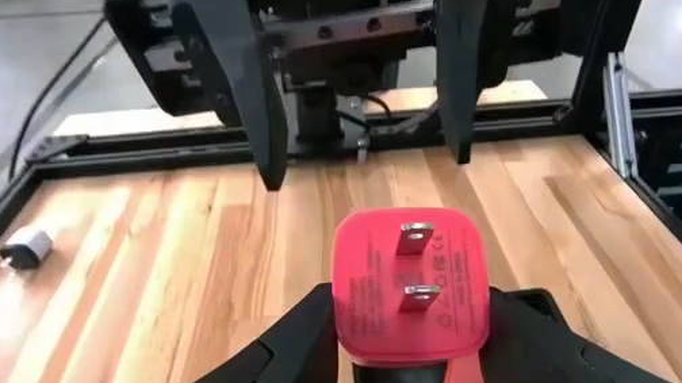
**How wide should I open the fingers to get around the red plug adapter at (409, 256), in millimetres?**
35 mm

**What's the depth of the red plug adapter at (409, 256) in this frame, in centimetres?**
10.4 cm

